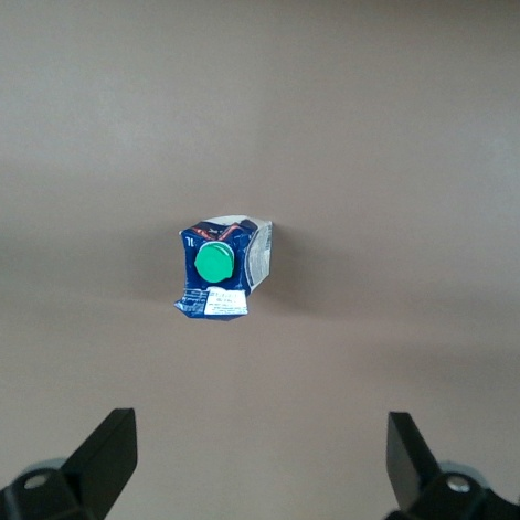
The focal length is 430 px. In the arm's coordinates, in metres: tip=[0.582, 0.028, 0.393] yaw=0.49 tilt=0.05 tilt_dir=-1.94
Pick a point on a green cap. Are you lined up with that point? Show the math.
Green cap: pixel (214, 262)
Going straight down, the gripper lands at: (295, 267)
Gap right in the picture ≈ -0.061 m
Gap up in the picture ≈ 0.035 m
Picture right, in the arm's axes = (cos(yaw), sin(yaw)) = (cos(0.49), sin(0.49)) = (0.882, 0.471)
Picture up, in the arm's axes = (-sin(yaw), cos(yaw)) = (-0.471, 0.882)
Move = gap right · picture right + gap up · picture up = -0.061 · (0.882, 0.471) + 0.035 · (-0.471, 0.882) = (-0.070, 0.002) m
New position = tip + move = (0.582, 0.028) + (-0.070, 0.002) = (0.512, 0.030) m
Distance to move = √((-0.070)² + 0.002²) = 0.070 m
Lined up (within 0.02 m)? 0.070 ≥ 0.02, so no
